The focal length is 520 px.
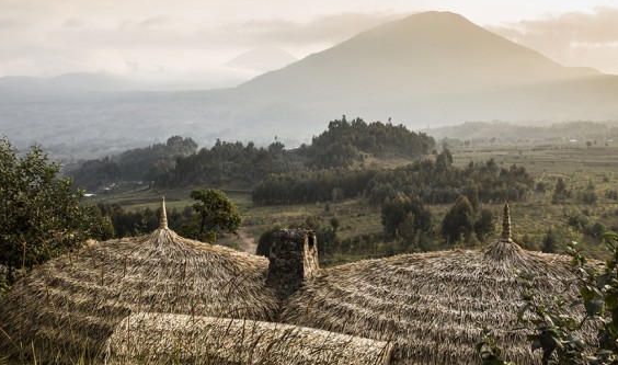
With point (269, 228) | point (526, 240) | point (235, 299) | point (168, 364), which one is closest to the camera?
point (168, 364)

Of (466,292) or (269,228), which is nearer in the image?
(466,292)

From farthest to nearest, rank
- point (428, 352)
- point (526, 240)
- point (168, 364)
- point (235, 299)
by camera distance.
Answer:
point (526, 240), point (235, 299), point (428, 352), point (168, 364)

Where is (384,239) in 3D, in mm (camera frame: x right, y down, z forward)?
(8822, 6700, 60542)

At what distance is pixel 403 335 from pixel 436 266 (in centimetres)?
237

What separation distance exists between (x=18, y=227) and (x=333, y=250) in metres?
41.4

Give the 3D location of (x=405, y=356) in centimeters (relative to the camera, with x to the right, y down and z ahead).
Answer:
(209, 375, 1107)

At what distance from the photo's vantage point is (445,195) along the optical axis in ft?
258

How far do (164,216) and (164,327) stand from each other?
21.9 ft

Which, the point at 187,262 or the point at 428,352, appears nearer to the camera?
the point at 428,352

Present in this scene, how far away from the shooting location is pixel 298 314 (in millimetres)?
12822

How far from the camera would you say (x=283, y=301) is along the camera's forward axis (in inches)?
534

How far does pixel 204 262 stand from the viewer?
14.7 m

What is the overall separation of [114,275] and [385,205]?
53.5m

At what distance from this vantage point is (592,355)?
315cm

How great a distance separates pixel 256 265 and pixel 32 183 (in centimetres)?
1005

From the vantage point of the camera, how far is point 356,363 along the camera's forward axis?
9.00 meters

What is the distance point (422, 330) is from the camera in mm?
11442

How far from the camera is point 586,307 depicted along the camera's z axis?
2915 millimetres

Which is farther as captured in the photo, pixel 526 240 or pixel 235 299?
pixel 526 240

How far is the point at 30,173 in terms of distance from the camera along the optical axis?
19700mm

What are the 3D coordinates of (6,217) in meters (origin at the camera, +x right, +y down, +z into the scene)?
(-9.85, 1.15, 17.42)

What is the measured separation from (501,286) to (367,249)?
1792 inches
